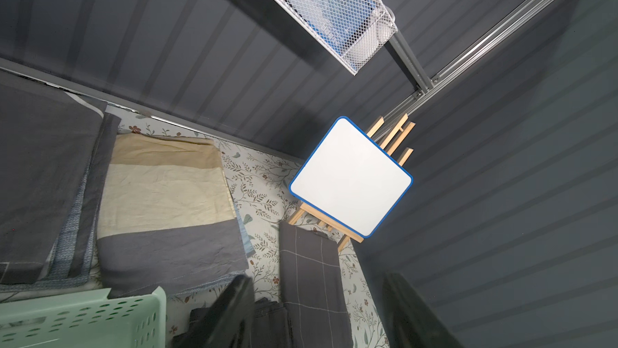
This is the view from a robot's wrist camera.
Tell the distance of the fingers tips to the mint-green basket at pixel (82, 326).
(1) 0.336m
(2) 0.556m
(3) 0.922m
1
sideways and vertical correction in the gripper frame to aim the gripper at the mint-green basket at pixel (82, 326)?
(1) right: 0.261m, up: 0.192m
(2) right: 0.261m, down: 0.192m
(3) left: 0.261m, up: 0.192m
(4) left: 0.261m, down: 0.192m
4
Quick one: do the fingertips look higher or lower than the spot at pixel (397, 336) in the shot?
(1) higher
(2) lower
1
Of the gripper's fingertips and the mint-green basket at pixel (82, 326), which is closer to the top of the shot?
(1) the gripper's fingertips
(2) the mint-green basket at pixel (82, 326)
1
